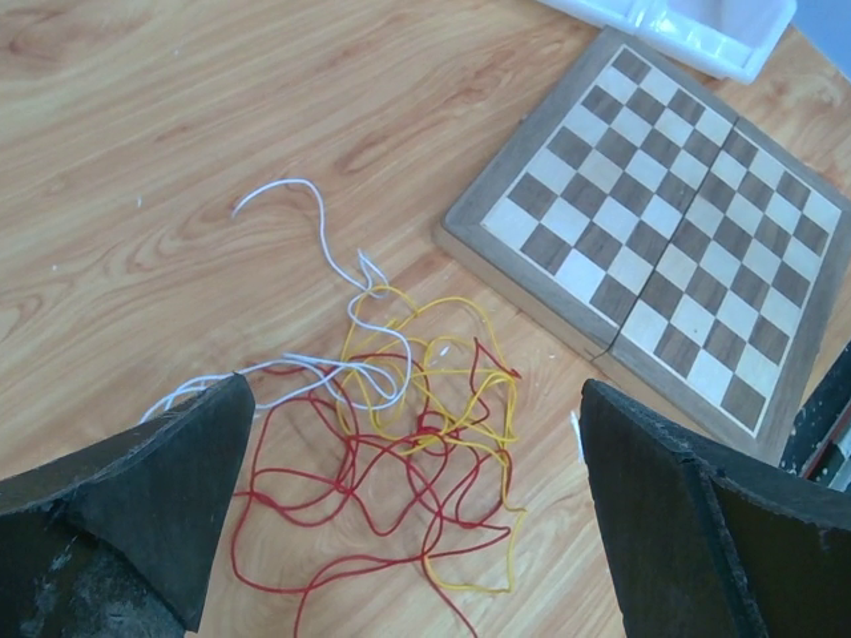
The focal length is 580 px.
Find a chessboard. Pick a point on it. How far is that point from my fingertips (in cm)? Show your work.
Where the fingertips would meet: at (413, 392), depth ≈ 14.9 cm
Chessboard: at (645, 222), depth ≈ 43.7 cm
Ahead = object depth - fingertip depth = 43.7 - 14.9 = 28.8 cm
Right of the fingertips ≈ 17.4 cm
Down from the fingertips ≈ -9.5 cm
Straight-line distance = sqrt(ahead^2 + right^2 + down^2) = sqrt(28.8^2 + 17.4^2 + (-9.5)^2) = 35.0 cm
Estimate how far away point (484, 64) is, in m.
0.485
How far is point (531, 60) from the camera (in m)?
0.503
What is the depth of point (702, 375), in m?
0.402
